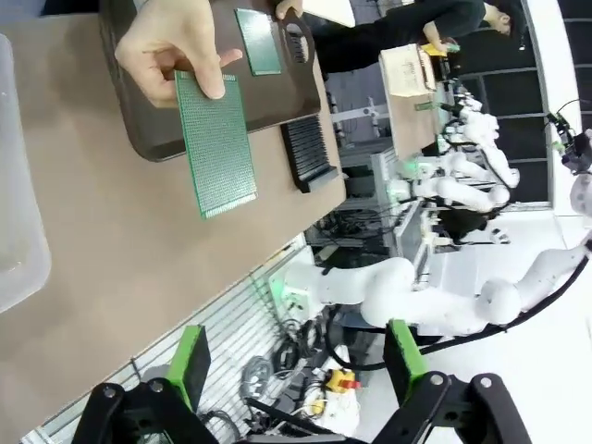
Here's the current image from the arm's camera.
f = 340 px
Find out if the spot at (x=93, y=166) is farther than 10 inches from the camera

Yes.

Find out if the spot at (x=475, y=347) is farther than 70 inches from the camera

Yes.

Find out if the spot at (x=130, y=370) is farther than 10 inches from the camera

Yes.

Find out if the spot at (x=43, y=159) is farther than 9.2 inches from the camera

Yes.

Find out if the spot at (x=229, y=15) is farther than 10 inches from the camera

Yes.

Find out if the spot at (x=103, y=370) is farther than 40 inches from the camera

No.

